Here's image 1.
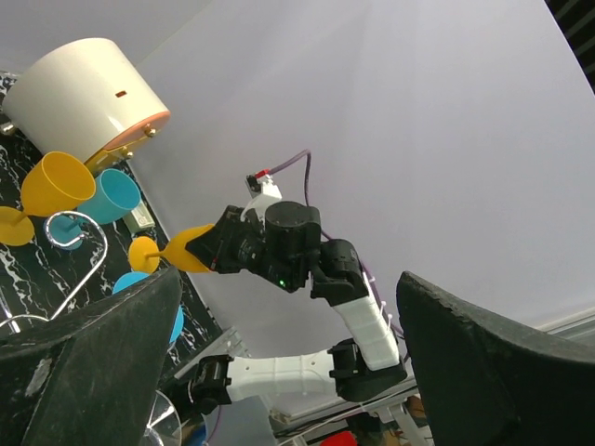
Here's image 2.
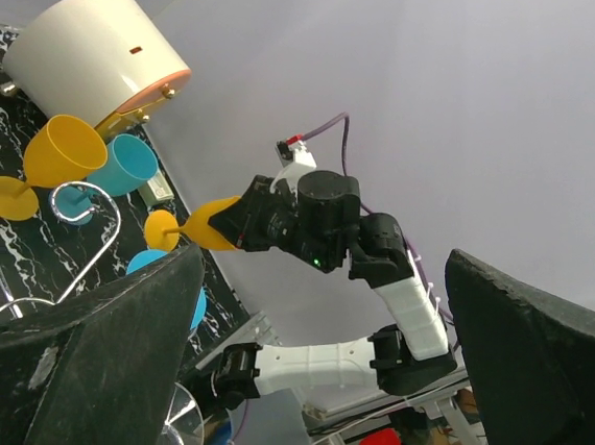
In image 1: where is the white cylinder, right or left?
Left

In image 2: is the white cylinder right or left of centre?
Left

